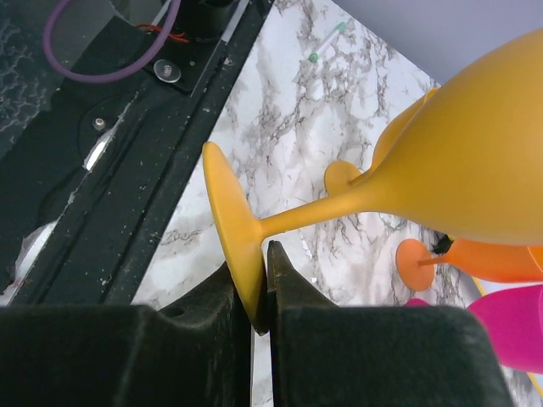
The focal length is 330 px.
> Can you tell how far point (253, 235) is from the camera in metres? Roughly is fine.
0.12 m
> Depth of point (280, 33) from the viewer in metres? Roughly is fine.
0.50 m
> Do you think point (64, 311) or point (417, 57) is closer to the camera?
point (64, 311)
> please estimate depth for point (254, 382)
In metres, please. Roughly is fine.
0.32 m
> How far away does point (482, 47) sit from the point where this was shot in metres? Roughly is fine.
0.63 m
